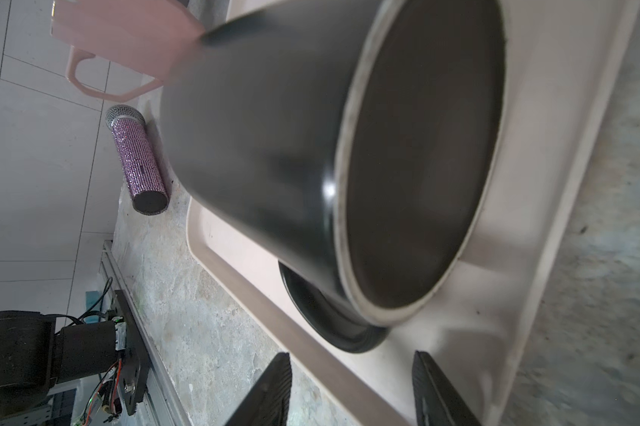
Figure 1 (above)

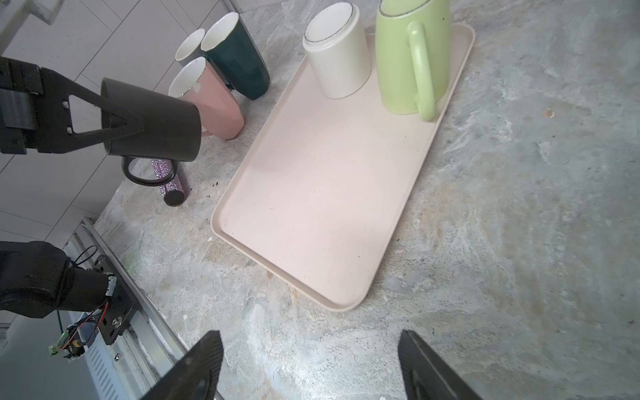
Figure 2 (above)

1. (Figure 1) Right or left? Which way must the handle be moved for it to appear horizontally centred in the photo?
Right
